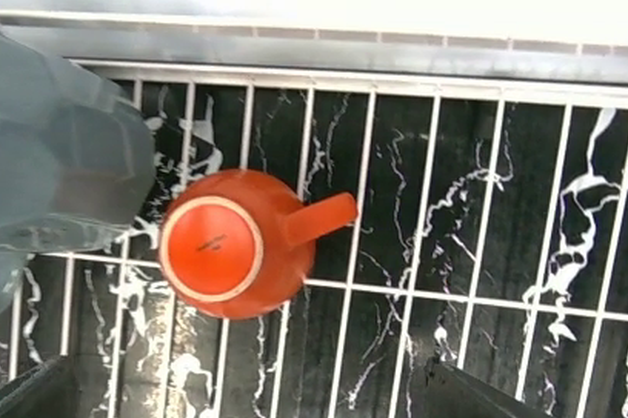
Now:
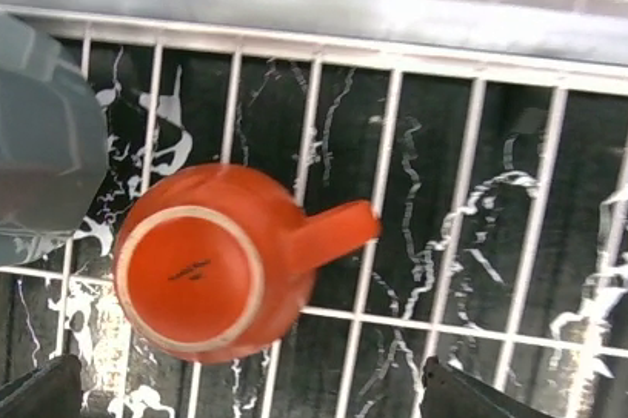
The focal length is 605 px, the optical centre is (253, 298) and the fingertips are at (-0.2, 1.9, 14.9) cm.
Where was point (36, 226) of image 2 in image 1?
[102, 219]
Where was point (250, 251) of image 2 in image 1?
[254, 228]
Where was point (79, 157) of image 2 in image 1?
[133, 168]
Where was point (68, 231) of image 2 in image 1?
[125, 225]
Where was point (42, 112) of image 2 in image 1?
[106, 135]
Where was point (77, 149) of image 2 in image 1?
[132, 162]
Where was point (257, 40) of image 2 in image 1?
[265, 76]
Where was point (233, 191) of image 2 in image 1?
[244, 187]
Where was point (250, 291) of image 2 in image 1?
[254, 257]
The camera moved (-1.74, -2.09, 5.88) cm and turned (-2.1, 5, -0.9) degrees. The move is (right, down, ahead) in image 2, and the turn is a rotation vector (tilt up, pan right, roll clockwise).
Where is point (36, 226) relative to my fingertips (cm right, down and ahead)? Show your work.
Same point in image 1: (102, 219)
Lens distortion: small
Corrected for the turn = (102, 219) rotated by (2.1, -5, 0.9) degrees = (45, 191)
Disparity in y = 191 − 226 = -35 px
Pixels from centre = 191 − 298 = -107 px
Depth = (focal length × move down − pixels from centre × move ahead) ÷ disparity = (605 × (-2.09) − (-107) × 5.88) ÷ (-35) = (-1264.45 − (-629.16)) ÷ (-35) = -635.29 ÷ (-35) = 18.2 cm
Right of the camera = (x − centre x) × depth ÷ focal length = (36 − 253) × 18.2 ÷ 605 = -6.5 cm
Down from the camera = (y − centre y) × depth ÷ focal length = (226 − 298) × 18.2 ÷ 605 = -2.2 cm
From the fingertips = (right, down, depth) − fingertips = (-6.5, -2.2, 18.2) − (-0.2, 1.9, 14.9) = (-6.3, -4.1, 3.3) cm
Between the fingers? no
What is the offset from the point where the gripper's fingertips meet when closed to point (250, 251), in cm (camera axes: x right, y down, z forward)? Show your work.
Same point in image 1: (254, 228)
Lens distortion: small
Corrected for the turn = (254, 228) rotated by (2.1, -5, 0.9) degrees = (202, 205)
Disparity in x = 202 − 250 = -48 px
Pixels from centre = 202 − 253 = -51 px
Depth = (focal length × move right − pixels from centre × move ahead) ÷ disparity = (605 × (-1.74) − (-51) × 5.88) ÷ (-48) = (-1052.7 − (-299.88)) ÷ (-48) = -752.82 ÷ (-48) = 15.7 cm
Right of the camera = (x − centre x) × depth ÷ focal length = (250 − 253) × 15.7 ÷ 605 = -0.1 cm
Down from the camera = (y − centre y) × depth ÷ focal length = (251 − 298) × 15.7 ÷ 605 = -1.2 cm
From the fingertips = (right, down, depth) − fingertips = (-0.1, -1.2, 15.7) − (-0.2, 1.9, 14.9) = (0.1, -3.1, 0.8) cm
Between the fingers? no
